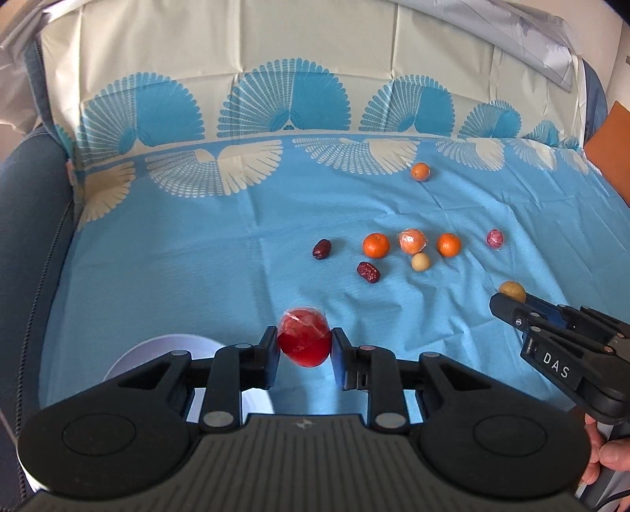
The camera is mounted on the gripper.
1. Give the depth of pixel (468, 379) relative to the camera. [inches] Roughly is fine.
3
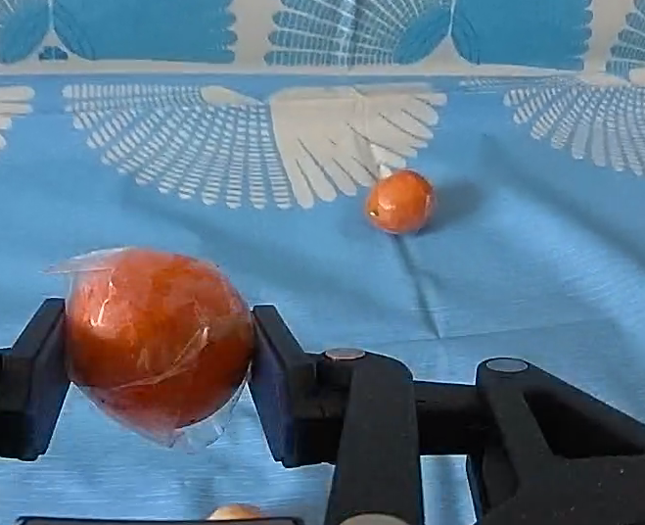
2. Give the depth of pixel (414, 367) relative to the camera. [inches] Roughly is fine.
14
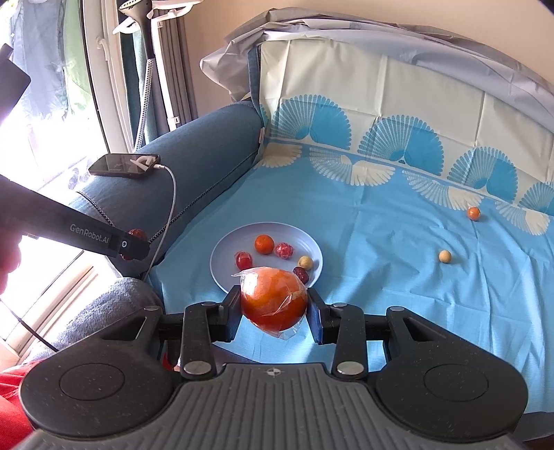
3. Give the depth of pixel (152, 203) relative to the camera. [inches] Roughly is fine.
18
